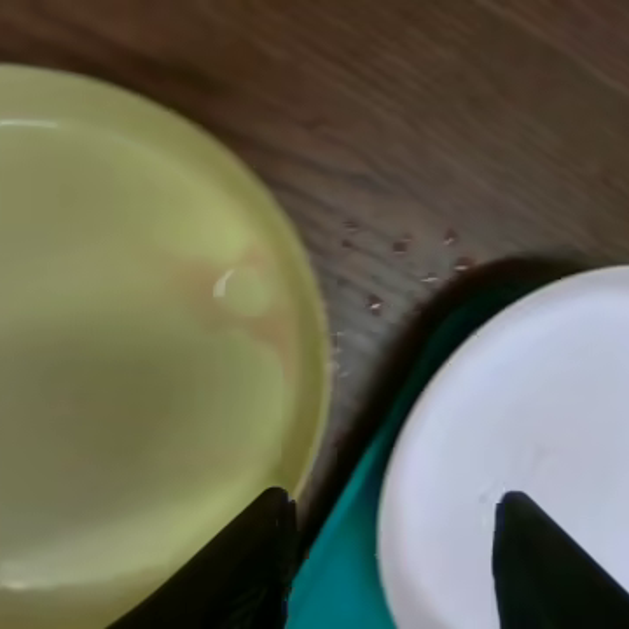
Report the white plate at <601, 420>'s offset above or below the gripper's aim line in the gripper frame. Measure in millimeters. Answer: Down 68 mm
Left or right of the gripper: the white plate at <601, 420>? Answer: Right
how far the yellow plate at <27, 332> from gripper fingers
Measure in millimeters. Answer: About 155 mm
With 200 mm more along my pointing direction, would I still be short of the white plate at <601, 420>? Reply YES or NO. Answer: NO
